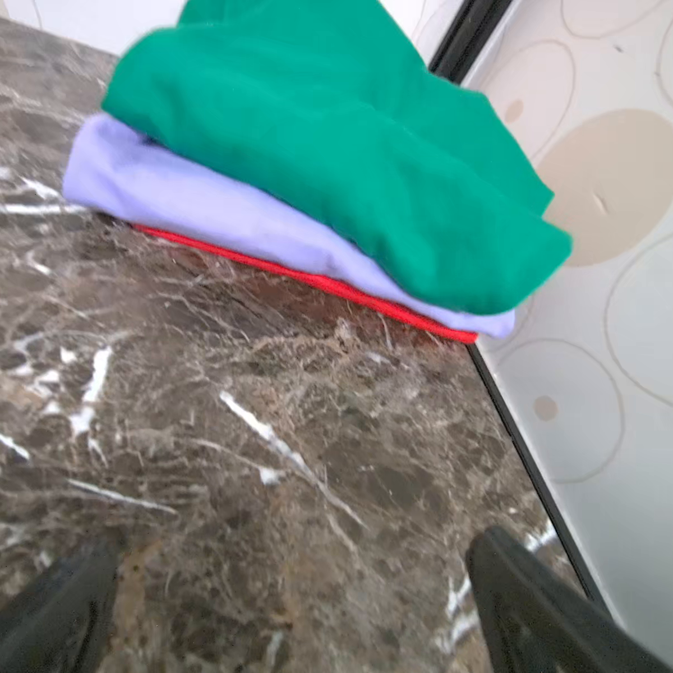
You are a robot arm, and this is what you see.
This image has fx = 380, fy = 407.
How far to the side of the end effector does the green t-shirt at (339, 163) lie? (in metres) 0.020 metres right
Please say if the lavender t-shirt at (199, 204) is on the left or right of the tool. left
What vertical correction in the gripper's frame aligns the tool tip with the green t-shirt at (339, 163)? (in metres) 0.076 metres up
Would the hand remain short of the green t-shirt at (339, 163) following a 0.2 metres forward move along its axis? nope
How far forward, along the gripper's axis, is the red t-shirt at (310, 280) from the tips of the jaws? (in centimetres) approximately 16.4 centimetres
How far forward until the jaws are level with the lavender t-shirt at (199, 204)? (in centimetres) approximately 13.4 centimetres
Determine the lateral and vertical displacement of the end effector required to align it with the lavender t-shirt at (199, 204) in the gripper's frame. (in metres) 0.049 metres left, then 0.058 metres up
